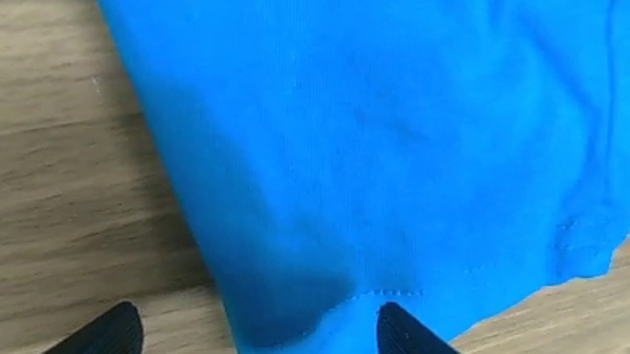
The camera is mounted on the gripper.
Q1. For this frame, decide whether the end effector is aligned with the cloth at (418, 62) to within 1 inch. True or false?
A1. false

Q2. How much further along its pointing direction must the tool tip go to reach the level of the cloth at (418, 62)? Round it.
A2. 0.04 metres

